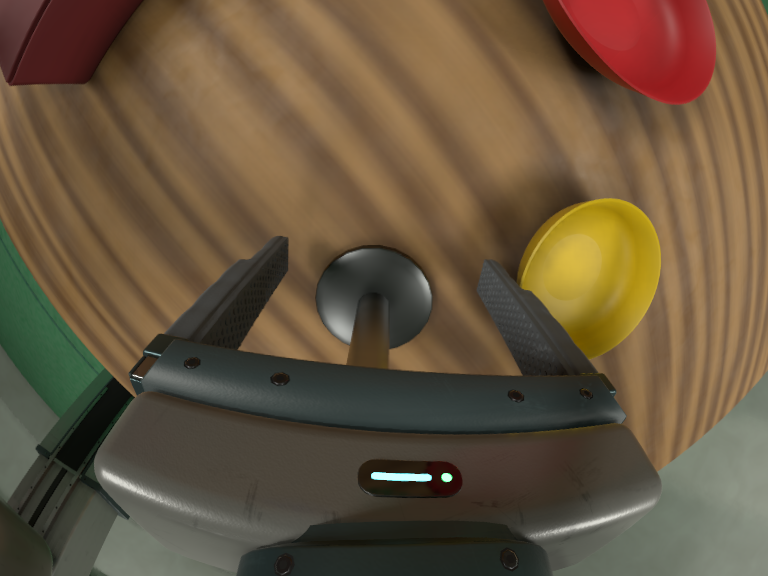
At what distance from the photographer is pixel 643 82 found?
14.3 cm

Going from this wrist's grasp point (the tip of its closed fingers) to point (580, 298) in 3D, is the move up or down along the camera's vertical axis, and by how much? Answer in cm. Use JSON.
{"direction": "down", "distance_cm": 2.4}

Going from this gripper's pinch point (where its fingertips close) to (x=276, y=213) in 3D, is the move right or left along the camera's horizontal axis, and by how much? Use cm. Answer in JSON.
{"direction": "left", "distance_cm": 7.9}

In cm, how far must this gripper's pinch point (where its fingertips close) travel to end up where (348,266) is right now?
3.2

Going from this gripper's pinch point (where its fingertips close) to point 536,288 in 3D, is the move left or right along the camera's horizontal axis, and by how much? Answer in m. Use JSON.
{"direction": "right", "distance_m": 0.116}

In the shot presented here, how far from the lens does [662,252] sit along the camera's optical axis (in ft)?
0.720

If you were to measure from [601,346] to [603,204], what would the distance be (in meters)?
0.115

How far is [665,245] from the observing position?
216 millimetres

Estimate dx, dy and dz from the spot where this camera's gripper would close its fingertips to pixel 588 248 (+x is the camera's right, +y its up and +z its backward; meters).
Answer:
(0.159, 0.015, -0.007)

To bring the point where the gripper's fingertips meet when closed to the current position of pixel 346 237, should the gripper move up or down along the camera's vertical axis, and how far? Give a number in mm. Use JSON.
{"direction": "up", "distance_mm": 20}

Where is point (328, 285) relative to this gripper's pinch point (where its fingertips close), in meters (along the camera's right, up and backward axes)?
(-0.042, -0.014, -0.025)

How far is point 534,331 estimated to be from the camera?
13.1cm

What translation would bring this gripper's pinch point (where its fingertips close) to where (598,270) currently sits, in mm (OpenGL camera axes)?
(175, -1, -15)

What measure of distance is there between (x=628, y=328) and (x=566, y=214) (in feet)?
0.404

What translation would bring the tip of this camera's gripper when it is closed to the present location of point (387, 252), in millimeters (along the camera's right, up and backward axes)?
(1, 9, -14)

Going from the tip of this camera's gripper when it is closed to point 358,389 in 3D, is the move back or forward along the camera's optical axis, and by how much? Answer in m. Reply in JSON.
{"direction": "back", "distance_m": 0.136}

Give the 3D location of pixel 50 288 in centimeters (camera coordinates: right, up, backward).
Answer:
(-43.0, -0.1, -25.1)

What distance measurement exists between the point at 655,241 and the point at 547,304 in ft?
0.334

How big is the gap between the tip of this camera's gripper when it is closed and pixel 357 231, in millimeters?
35

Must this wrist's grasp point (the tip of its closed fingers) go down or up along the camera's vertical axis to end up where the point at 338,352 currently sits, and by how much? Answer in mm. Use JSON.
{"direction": "down", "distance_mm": 71}
